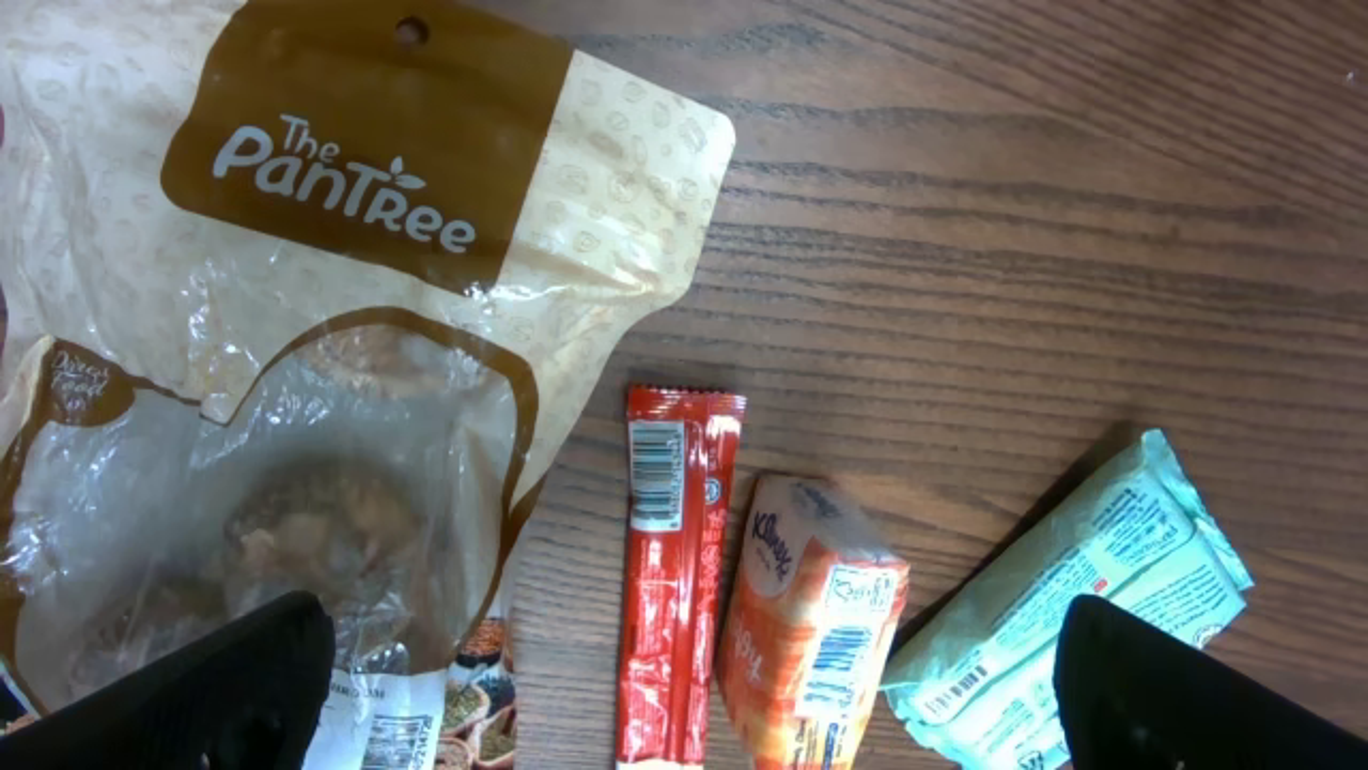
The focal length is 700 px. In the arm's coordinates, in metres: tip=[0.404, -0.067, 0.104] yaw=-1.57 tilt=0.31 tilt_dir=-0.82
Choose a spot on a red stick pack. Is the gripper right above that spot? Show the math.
Red stick pack: pixel (680, 420)
Where the gripper would land: (594, 413)
Error right in the picture: about 0.023 m
Error up in the picture: about -0.001 m
Picture right, in the arm's axes = (cos(yaw), sin(yaw)) = (cos(-1.57), sin(-1.57)) = (0.001, -1.000)
Picture up, in the arm's axes = (-sin(yaw), cos(yaw)) = (1.000, 0.001)
Move = error right * picture right + error up * picture up = 0.023 * (0.001, -1.000) + (-0.001) * (1.000, 0.001) = (-0.001, -0.023) m
New position = tip + move = (0.404, -0.067) + (-0.001, -0.023) = (0.403, -0.090) m
Distance to move = sqrt((-0.001)^2 + (-0.023)^2) = 0.023 m
Lined up (within 0.02 m)? 0.023 >= 0.02, so no
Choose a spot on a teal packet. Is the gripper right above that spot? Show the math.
Teal packet: pixel (1127, 546)
Where the gripper would land: (594, 413)
Error right in the picture: about 0.169 m
Error up in the picture: about -0.048 m
Picture right, in the arm's axes = (cos(yaw), sin(yaw)) = (cos(-1.57), sin(-1.57)) = (0.001, -1.000)
Picture up, in the arm's axes = (-sin(yaw), cos(yaw)) = (1.000, 0.001)
Move = error right * picture right + error up * picture up = 0.169 * (0.001, -1.000) + (-0.048) * (1.000, 0.001) = (-0.048, -0.169) m
New position = tip + move = (0.404, -0.067) + (-0.048, -0.169) = (0.356, -0.236) m
Distance to move = sqrt((-0.048)^2 + (-0.169)^2) = 0.176 m
Lined up (within 0.02 m)? 0.176 >= 0.02, so no
